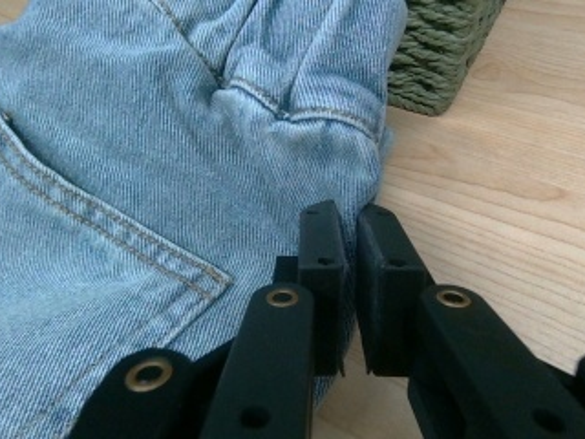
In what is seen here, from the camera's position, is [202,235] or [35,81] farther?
[35,81]

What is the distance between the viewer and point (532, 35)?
0.651 feet

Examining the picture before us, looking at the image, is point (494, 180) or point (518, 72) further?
point (518, 72)

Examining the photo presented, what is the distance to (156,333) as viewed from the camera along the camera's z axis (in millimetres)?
112

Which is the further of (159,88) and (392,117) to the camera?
(392,117)

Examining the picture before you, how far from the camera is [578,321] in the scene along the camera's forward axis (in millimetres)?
125

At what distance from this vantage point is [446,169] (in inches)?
6.38

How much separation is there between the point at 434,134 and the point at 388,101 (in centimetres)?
2.7

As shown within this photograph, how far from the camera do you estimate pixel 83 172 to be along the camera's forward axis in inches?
6.37

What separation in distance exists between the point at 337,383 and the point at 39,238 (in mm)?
123

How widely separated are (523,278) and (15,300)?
0.173m

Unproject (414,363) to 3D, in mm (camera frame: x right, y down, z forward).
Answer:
(23, 28, 76)

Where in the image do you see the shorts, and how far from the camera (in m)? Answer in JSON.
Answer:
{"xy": [99, 183], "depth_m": 0.159}

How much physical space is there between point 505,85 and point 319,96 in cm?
11.7

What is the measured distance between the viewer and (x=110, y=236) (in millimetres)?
147

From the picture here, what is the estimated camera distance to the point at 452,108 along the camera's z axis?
179 millimetres

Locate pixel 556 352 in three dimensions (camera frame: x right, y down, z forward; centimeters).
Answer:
(8.3, 4.2, 12.2)

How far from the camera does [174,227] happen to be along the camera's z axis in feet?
0.474
